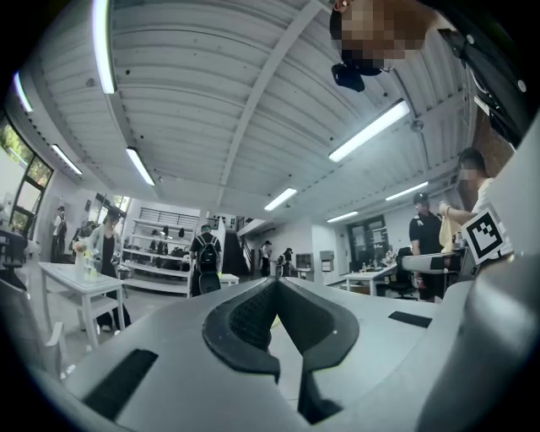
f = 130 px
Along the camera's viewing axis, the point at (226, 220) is 283.5 inches out.
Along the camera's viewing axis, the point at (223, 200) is 150.9 inches out.
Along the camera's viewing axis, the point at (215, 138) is 68.6 inches out.
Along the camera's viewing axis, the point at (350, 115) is 51.9 inches out.
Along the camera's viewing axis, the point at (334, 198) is 147.1 inches out.
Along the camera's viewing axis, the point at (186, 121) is 53.5 inches out.
